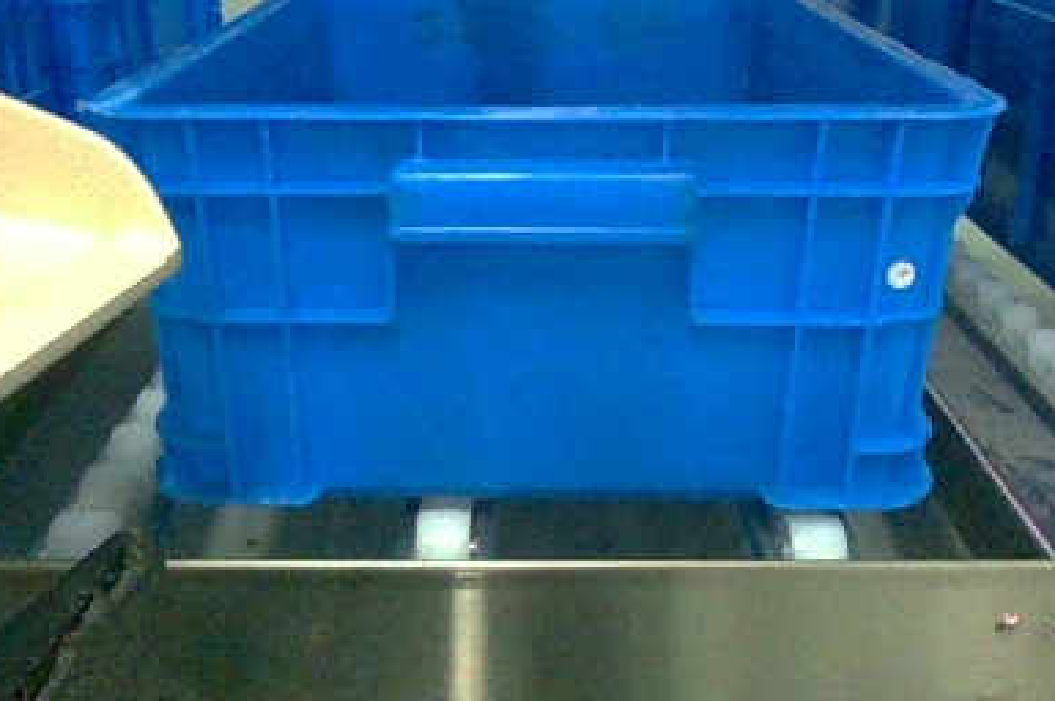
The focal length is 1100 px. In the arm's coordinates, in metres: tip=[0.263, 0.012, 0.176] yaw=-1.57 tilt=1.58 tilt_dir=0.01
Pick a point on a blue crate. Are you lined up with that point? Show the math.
Blue crate: pixel (527, 231)
Spot straight below the gripper: below the picture
Error right in the picture ≈ -0.008 m
Error up in the picture ≈ 0.263 m
Picture right, in the arm's axes = (cos(yaw), sin(yaw)) = (cos(-1.57), sin(-1.57)) = (0.001, -1.000)
Picture up, in the arm's axes = (-sin(yaw), cos(yaw)) = (1.000, 0.001)
Move = error right × picture right + error up × picture up = -0.008 × (0.001, -1.000) + 0.263 × (1.000, 0.001) = (0.263, 0.008) m
Goal = tip + move = (0.263, 0.012) + (0.263, 0.008) = (0.526, 0.020) m
Distance to move = √(0.263² + 0.008²) = 0.263 m
Lined up (within 0.02 m)? 0.263 ≥ 0.02, so no
